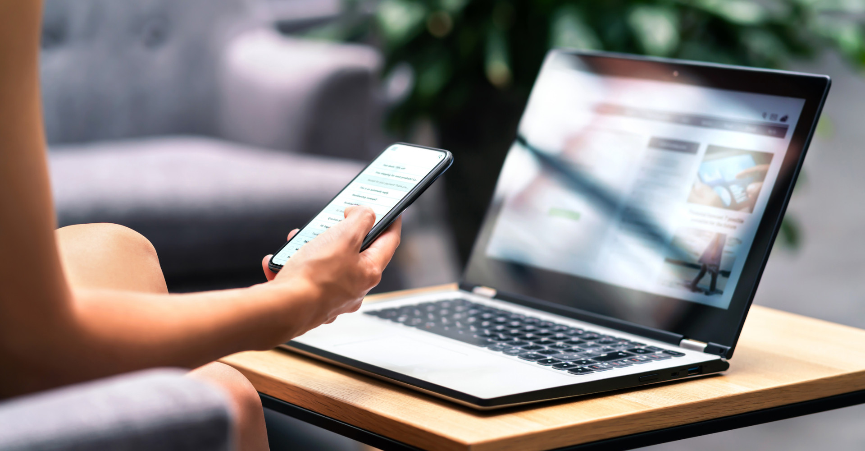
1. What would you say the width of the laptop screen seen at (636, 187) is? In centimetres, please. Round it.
~27 cm
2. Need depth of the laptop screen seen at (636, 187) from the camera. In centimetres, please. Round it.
~92 cm
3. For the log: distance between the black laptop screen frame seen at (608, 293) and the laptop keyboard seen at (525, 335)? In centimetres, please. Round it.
~9 cm
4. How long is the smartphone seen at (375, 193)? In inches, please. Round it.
~6 in
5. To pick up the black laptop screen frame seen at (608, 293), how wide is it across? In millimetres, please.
~260 mm
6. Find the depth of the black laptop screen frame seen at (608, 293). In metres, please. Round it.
~0.91 m
